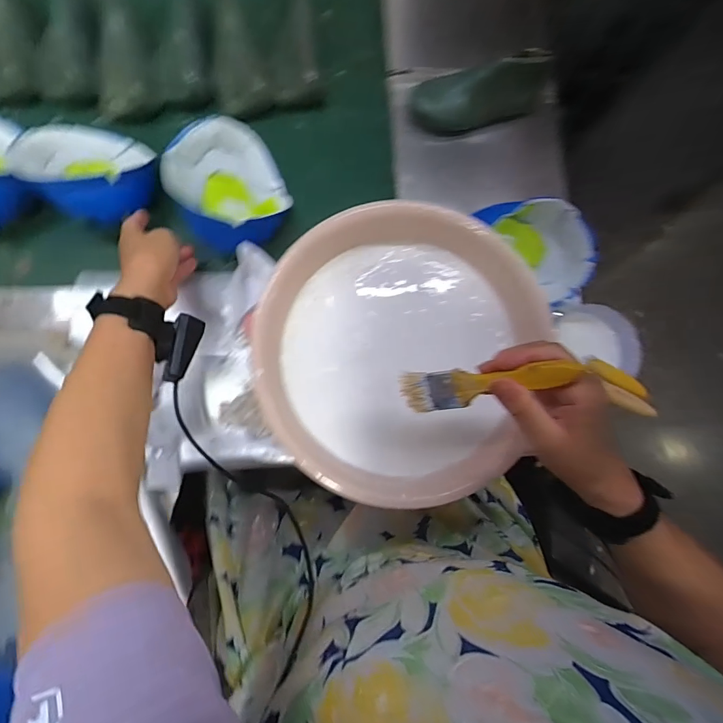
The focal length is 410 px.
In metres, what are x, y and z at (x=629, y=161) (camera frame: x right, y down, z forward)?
(0.576, -0.430, 0.875)

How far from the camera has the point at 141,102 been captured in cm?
57.6

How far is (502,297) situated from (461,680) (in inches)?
13.84

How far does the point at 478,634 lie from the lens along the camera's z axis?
27.4cm

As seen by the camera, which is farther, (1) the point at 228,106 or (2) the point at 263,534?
(1) the point at 228,106

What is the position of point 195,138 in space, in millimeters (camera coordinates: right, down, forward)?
(-215, -289, 527)

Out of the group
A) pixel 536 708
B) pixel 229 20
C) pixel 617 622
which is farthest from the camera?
pixel 229 20

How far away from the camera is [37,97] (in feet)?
1.930

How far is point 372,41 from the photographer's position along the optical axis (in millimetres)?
623

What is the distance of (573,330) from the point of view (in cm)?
56.2

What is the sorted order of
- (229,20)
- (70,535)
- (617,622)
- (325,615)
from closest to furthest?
(70,535)
(617,622)
(325,615)
(229,20)

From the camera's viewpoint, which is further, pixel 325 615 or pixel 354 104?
pixel 354 104

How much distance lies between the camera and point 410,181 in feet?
1.884

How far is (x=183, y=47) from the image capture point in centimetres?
55.0

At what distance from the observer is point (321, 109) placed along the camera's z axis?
2.030ft

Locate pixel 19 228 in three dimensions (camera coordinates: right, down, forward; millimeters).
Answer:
(-467, -182, 555)

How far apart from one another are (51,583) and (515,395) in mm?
321

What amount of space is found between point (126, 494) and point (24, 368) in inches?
12.43

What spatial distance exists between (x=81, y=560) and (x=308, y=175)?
54.2 centimetres

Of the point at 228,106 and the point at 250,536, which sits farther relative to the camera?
the point at 228,106

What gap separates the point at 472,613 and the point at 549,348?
0.665 ft

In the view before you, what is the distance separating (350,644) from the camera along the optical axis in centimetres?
29.0

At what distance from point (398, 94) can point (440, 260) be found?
11.20 inches
